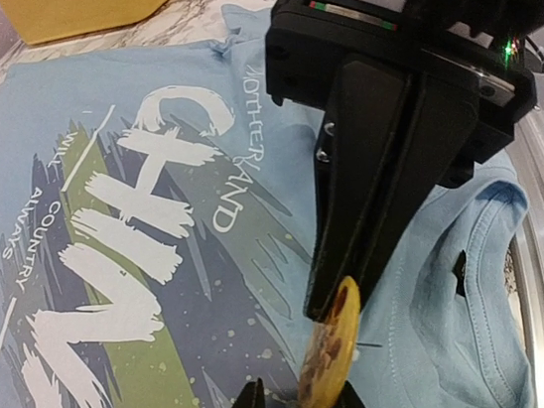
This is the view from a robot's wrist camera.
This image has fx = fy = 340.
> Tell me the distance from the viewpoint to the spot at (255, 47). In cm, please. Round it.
31
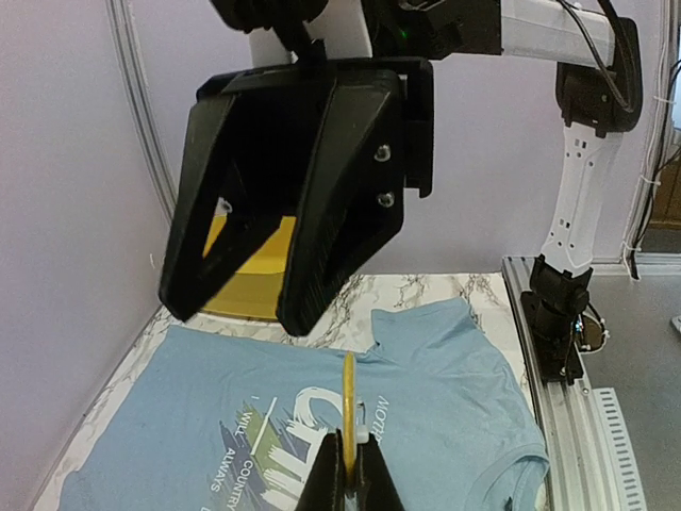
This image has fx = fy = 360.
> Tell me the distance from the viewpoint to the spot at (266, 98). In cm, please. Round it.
12
